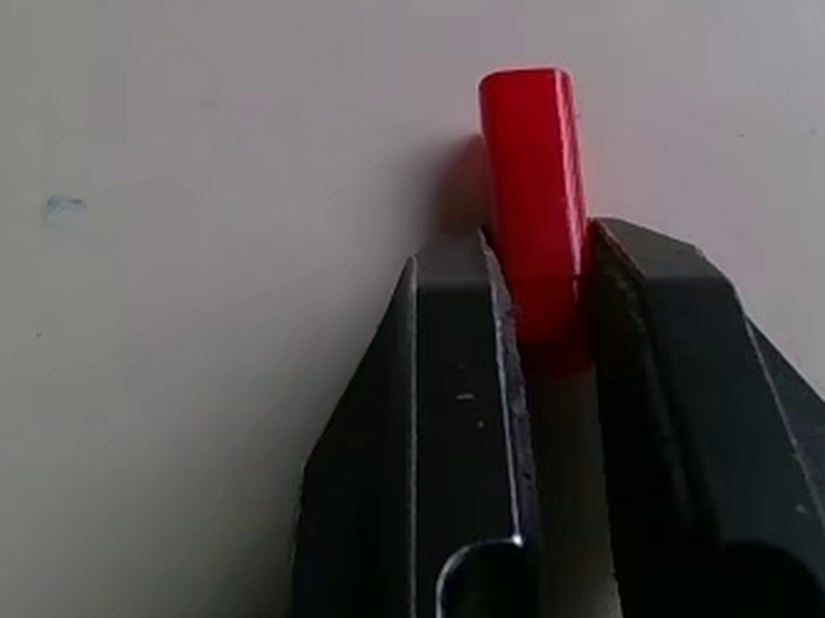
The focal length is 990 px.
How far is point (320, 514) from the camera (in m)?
0.064
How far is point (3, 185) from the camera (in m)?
0.114
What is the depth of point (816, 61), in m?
0.118
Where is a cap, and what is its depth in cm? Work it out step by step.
Pixel: (532, 198)
Edges: (526, 67), (551, 373)
Size in the image = √((551 - 526)² + (373 - 67)²) = 307 px
Physical size ≈ 3.1 cm
Depth = focal length × physical size / size in the image = 990 × 3.1 / 307 = 10.0 cm
